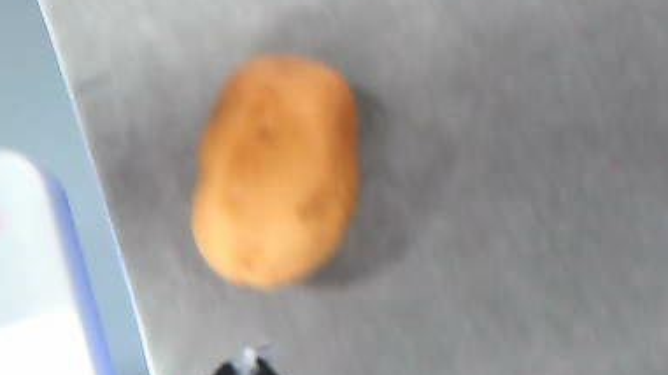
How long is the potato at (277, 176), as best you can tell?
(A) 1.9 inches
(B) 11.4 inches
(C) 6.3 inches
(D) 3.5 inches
(D) 3.5 inches
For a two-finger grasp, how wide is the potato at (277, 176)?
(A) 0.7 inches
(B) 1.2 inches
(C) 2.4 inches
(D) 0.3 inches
(C) 2.4 inches
